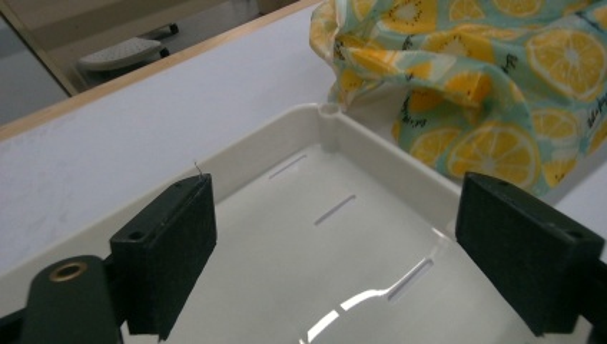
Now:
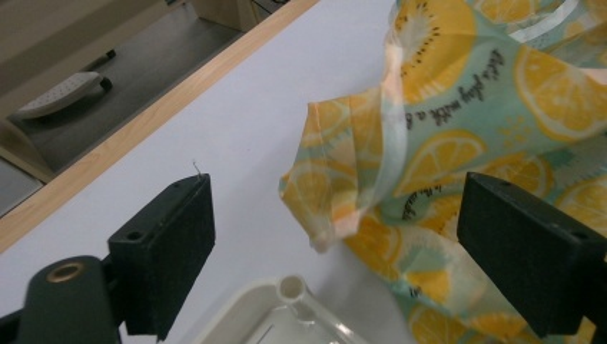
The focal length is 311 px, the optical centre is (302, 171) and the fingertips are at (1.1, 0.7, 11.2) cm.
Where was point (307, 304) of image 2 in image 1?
[342, 120]
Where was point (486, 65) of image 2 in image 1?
out of view
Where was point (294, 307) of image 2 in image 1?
[328, 128]
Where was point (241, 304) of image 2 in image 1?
[287, 122]
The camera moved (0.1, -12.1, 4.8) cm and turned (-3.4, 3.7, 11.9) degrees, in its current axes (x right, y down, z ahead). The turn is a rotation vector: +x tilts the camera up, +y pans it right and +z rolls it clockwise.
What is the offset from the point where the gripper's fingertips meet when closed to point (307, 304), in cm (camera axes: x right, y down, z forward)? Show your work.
Same point in image 1: (342, 120)
Lens distortion: small
With the camera's turn undone = (342, 120) rotated by (3.4, -3.7, -11.9) degrees = (309, 96)
Parallax in y = 96 - 304 = -208 px
Pixels from centre = 96 - 171 = -75 px
Depth = (focal length * move down - pixels from centre * move ahead) / parallax = (311 * (-12.1) - (-75) * 4.8) / (-208) = (-3763.1 - (-360)) / (-208) = -3403.1 / (-208) = 16.4 cm
Right of the camera = (x - centre x) * depth / focal length = (307 - 302) * 16.4 / 311 = 0.3 cm
Down from the camera = (y - centre y) * depth / focal length = (304 - 171) * 16.4 / 311 = 7.0 cm
Offset = (right, down, depth) - fingertips = (0.3, 7.0, 16.4) - (1.1, 0.7, 11.2) = (-0.8, 6.3, 5.2) cm
If I closed now, would that point be between the fingertips? no
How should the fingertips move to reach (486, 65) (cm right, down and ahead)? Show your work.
Same point in image 1: out of view, so can't triangulate
Depth by eye ≈ 13.8 cm
Right of the camera ≈ 8.3 cm
Down from the camera ≈ -4.8 cm
Offset = (right, down, depth) - fingertips = (8.3, -4.8, 13.8) - (1.1, 0.7, 11.2) = (7.2, -5.5, 2.6) cm
If I closed now, would that point be between the fingertips? no
